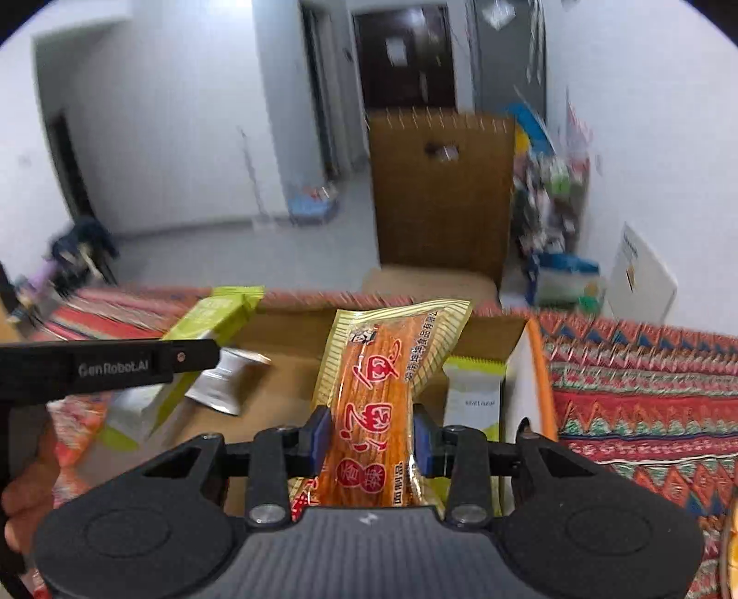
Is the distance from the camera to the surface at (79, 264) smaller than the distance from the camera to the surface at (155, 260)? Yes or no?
Yes.
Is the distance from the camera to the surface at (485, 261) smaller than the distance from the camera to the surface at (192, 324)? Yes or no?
No.
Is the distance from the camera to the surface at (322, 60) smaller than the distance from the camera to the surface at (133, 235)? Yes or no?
Yes.
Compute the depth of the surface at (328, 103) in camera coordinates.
9.9 ft, roughly.
